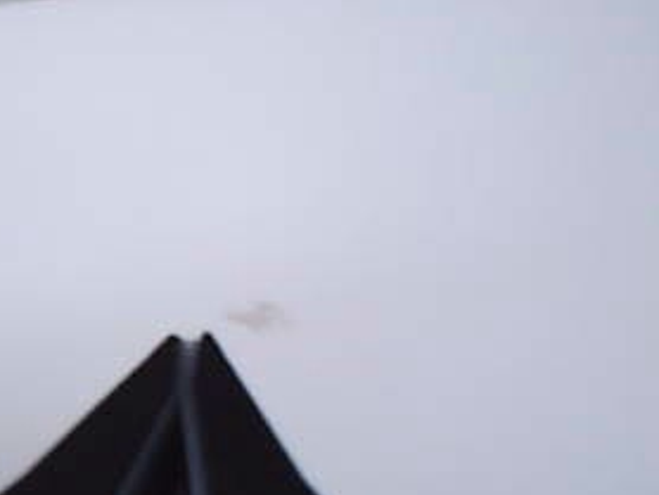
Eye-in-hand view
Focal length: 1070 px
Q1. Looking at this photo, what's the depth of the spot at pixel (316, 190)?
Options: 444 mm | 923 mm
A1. 444 mm

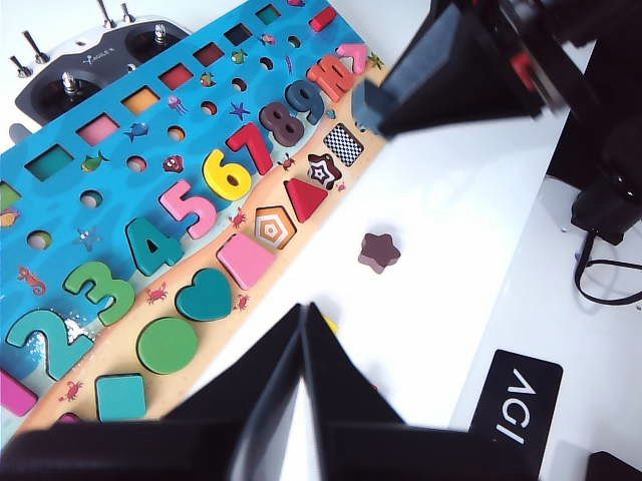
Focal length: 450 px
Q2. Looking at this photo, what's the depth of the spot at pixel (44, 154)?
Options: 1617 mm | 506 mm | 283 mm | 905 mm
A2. 283 mm

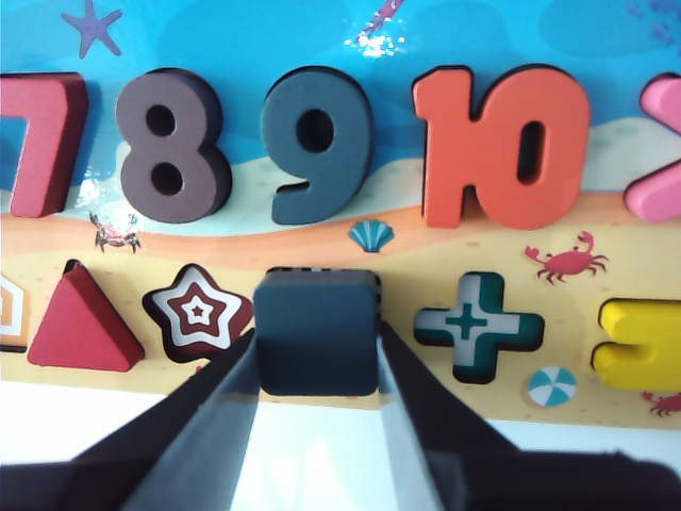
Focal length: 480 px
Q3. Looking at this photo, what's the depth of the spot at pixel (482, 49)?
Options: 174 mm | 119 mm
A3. 119 mm

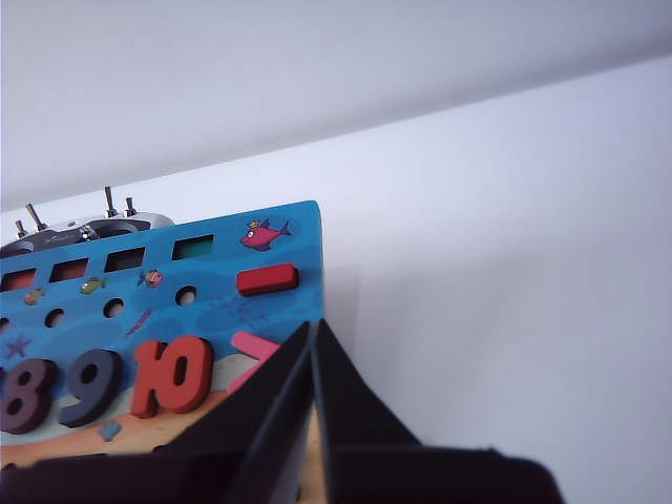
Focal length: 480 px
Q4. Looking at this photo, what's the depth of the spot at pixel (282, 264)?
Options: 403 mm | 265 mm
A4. 265 mm

